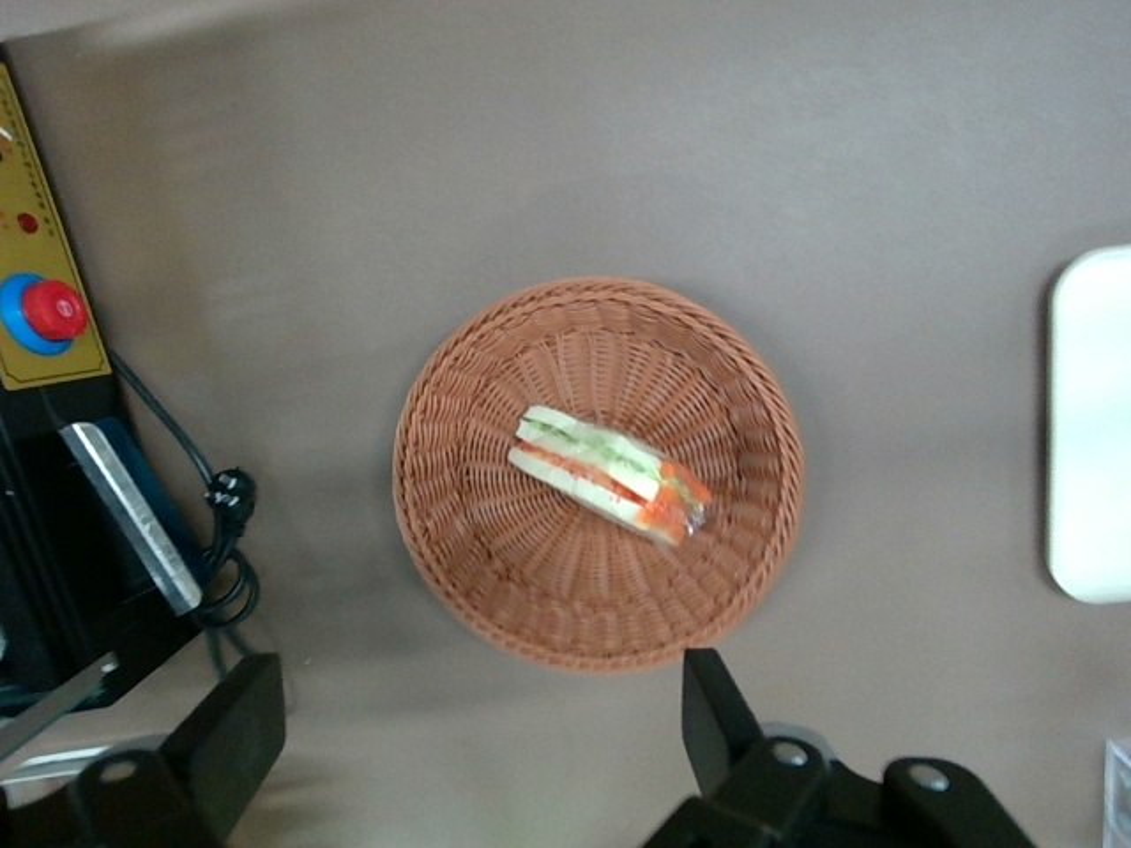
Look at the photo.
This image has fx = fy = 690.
* **the basket @ <460, 530> physical width:** 29.2cm
* **the basket @ <460, 530> z-depth:** 54.1cm
* **sensor-to-sandwich @ <610, 472> distance:** 43.7cm
